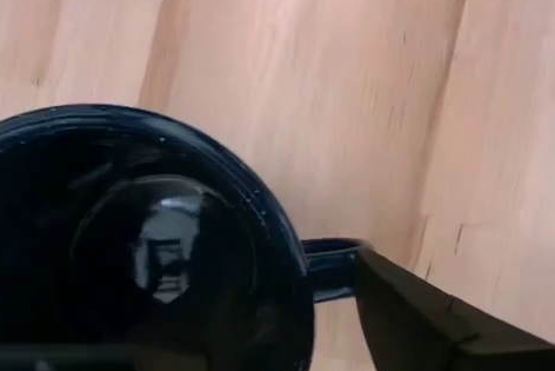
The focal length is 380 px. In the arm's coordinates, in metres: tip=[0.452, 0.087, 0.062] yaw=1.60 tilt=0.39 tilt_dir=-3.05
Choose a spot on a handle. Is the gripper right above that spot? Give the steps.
Handle: pixel (328, 262)
Spot straight below the gripper: (310, 263)
Error right in the image ≈ 0.005 m
Error up in the image ≈ 0.000 m
Image right, in the arm's axes = (cos(yaw), sin(yaw)) = (cos(1.60), sin(1.60)) = (-0.029, 1.000)
Image up, in the arm's axes = (-sin(yaw), cos(yaw)) = (-1.000, -0.029)
Move = error right * image right + error up * image up = 0.005 * (-0.029, 1.000) + 0.000 * (-1.000, -0.029) = (0.000, 0.005) m
New position = tip + move = (0.452, 0.087) + (0.000, 0.005) = (0.452, 0.092) m
Length of the move = sqrt(0.000^2 + 0.005^2) = 0.005 m
Lined up (within 0.02 m)? 0.005 < 0.02, so yes
